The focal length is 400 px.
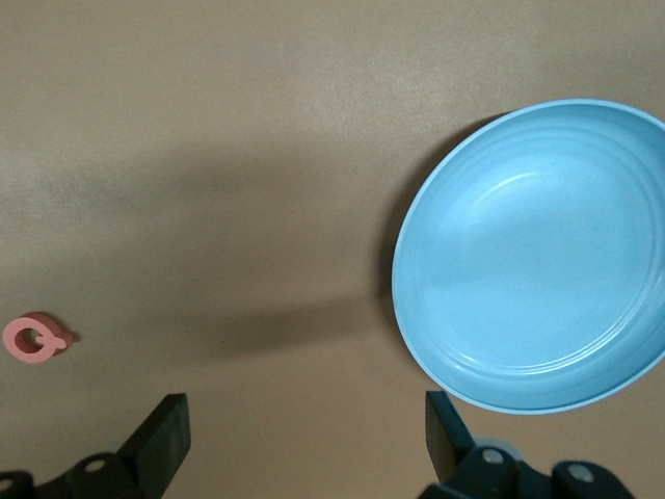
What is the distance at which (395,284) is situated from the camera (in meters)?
0.237

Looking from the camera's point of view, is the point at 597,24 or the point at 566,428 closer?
the point at 597,24

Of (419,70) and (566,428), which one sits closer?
(419,70)

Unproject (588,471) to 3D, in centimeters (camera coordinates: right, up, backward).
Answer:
(6.0, -5.2, -9.4)

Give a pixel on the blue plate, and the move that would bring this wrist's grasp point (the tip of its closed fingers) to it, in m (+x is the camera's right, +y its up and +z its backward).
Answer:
[540,260], offset (0.145, 0.054, -0.097)

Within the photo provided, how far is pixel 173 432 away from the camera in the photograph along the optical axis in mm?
134

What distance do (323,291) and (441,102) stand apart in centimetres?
13.7

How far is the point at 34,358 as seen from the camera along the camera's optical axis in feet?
0.856

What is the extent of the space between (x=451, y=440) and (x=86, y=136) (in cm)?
24.8

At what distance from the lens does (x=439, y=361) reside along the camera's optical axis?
10.44 inches

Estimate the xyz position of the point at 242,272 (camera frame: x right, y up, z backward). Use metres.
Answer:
(-0.059, -0.014, -0.259)

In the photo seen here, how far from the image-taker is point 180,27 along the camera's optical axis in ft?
0.728

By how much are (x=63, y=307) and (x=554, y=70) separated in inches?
13.38

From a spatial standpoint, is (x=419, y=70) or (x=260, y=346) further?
(x=260, y=346)

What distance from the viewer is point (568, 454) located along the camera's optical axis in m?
0.307

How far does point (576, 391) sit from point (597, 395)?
0.041ft

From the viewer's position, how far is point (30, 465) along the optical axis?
0.955ft

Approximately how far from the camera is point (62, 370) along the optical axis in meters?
0.272
